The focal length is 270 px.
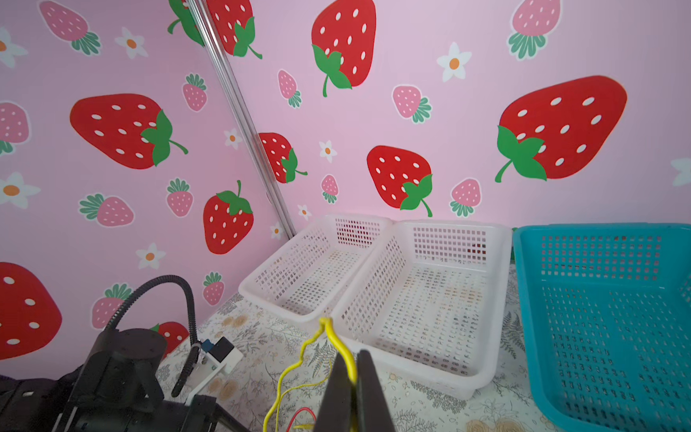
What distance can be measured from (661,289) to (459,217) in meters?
0.352

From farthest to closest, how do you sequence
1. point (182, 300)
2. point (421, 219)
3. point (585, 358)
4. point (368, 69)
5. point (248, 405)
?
point (182, 300), point (421, 219), point (368, 69), point (248, 405), point (585, 358)

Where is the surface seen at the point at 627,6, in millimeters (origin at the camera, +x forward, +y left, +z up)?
(359, -399, 278)

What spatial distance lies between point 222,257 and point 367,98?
0.621 m

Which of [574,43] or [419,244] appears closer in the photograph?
[574,43]

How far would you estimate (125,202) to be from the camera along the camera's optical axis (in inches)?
25.61

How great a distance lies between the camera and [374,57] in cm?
58.2

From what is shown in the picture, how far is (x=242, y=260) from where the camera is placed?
0.900m

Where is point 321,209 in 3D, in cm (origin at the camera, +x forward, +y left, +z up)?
(91.3, 8.0, 2.2)

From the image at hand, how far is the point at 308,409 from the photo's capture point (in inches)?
17.85

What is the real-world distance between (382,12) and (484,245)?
500 mm

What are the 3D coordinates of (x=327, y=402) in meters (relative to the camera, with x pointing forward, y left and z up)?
(0.070, 0.005, -0.046)

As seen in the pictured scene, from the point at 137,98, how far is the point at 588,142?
96.5 centimetres

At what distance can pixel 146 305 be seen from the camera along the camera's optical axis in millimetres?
689

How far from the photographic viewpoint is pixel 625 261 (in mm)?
450

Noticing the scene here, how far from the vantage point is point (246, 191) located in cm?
90.5

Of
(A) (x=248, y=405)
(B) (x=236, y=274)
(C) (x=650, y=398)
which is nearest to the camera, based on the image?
(C) (x=650, y=398)

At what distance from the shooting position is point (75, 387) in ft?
0.950

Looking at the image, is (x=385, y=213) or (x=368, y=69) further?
(x=385, y=213)

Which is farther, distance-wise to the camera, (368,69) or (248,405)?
(368,69)

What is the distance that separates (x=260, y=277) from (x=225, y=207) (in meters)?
0.289

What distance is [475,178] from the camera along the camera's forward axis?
585 mm

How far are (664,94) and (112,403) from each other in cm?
82.0
